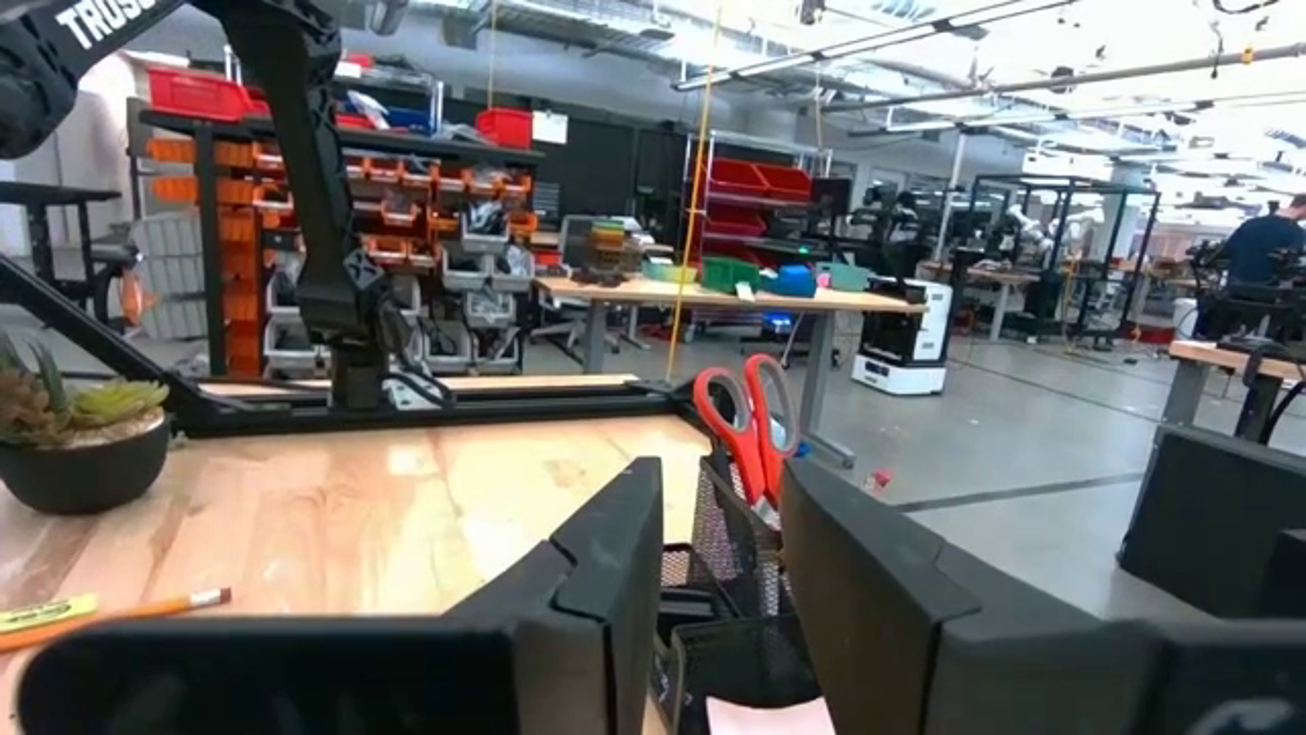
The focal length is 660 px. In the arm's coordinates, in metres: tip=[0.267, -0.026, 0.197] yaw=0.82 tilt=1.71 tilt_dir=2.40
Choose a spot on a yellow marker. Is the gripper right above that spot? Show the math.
Yellow marker: at (41, 615)
Going straight down, the gripper lands: below the image
Gap right in the image ≈ -0.335 m
Gap up in the image ≈ 0.217 m
Image right, in the arm's axes = (cos(yaw), sin(yaw)) = (cos(0.82), sin(0.82)) = (0.682, 0.731)
Image up, in the arm's axes = (-sin(yaw), cos(yaw)) = (-0.731, 0.682)
Move = gap right * image right + gap up * image up = -0.335 * (0.682, 0.731) + 0.217 * (-0.731, 0.682) = (-0.387, -0.097) m
Goal = tip + move = (0.267, -0.026) + (-0.387, -0.097) = (-0.120, -0.123) m
Length of the move = sqrt((-0.387)^2 + (-0.097)^2) = 0.399 m
Lined up (within 0.02 m)? 0.399 >= 0.02, so no
